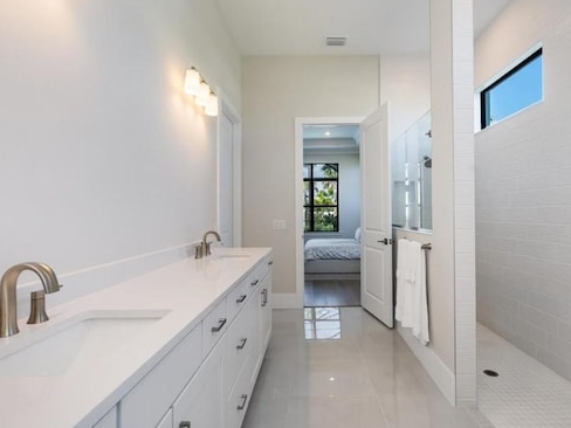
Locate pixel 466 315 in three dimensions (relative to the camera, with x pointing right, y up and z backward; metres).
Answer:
(1.10, -0.61, -1.78)

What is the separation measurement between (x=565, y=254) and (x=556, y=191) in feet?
1.46

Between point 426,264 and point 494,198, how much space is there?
1.14 meters

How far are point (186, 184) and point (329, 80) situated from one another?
2.44m

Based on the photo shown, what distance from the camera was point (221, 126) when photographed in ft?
10.6

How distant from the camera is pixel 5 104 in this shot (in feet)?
3.08

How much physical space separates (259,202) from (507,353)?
2873mm

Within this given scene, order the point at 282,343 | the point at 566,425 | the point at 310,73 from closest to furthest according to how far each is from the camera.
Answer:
the point at 566,425
the point at 282,343
the point at 310,73

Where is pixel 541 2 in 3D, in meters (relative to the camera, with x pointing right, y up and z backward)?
(1.98, 1.63, -2.22)

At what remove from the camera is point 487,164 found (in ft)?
9.26

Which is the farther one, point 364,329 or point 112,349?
point 364,329

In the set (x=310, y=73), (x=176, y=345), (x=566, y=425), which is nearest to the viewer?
(x=176, y=345)

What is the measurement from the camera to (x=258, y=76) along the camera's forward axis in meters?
3.86

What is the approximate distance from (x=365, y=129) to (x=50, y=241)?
127 inches

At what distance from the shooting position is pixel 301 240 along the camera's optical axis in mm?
3763

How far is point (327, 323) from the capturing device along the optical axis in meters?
3.26

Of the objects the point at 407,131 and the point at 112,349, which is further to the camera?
the point at 407,131

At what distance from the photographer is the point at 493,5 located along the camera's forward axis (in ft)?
8.70

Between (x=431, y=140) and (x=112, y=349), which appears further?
(x=431, y=140)

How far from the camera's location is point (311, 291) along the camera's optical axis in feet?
15.0

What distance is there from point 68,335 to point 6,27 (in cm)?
89

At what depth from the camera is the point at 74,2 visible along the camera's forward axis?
3.93 feet

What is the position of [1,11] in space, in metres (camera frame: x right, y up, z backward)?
(-0.78, 0.56, -0.94)
